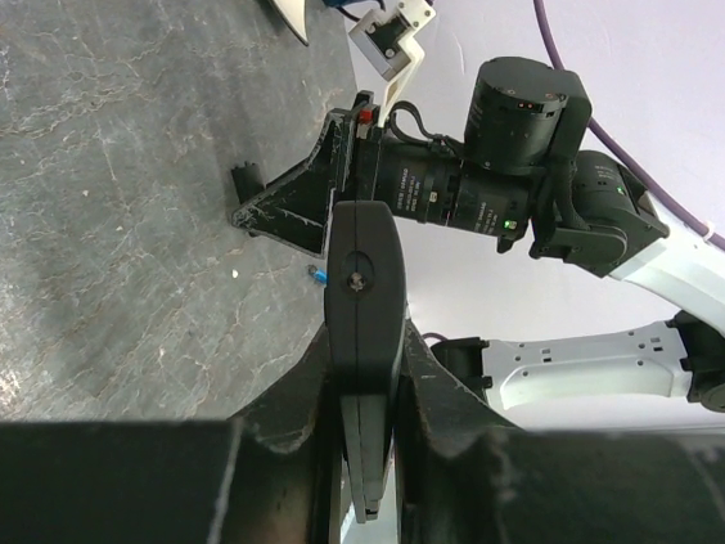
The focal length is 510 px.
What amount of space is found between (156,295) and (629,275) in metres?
0.328

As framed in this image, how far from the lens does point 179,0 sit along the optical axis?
1.175ft

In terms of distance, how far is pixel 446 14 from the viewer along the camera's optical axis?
75.9cm

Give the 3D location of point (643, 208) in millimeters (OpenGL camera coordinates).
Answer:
(198, 44, -347)

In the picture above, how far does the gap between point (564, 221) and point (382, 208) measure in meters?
0.269

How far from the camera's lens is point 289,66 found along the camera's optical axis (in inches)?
21.09

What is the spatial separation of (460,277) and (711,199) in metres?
0.392

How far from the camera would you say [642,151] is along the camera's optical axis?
73.6cm

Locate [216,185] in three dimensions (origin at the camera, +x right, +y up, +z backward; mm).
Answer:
(-106, 63, -371)

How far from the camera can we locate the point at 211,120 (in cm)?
37.7

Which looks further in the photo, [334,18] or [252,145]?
[334,18]

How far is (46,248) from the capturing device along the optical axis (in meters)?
0.232

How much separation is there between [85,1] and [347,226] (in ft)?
0.904

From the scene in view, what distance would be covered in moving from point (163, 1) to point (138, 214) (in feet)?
0.517

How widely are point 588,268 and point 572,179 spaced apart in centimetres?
7.0

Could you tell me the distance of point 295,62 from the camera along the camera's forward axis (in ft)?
1.803

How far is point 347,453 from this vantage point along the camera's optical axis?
0.105 meters

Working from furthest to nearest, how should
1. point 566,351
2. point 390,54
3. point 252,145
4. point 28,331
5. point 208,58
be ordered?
point 566,351, point 252,145, point 208,58, point 390,54, point 28,331

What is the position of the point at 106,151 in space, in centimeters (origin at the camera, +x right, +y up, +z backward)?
(-13.8, 6.5, -27.4)

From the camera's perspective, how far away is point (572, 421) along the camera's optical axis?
0.851m

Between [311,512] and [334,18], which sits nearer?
[311,512]

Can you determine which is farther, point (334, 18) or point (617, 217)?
point (334, 18)

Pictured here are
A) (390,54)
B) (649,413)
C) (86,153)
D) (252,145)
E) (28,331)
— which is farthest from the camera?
(649,413)
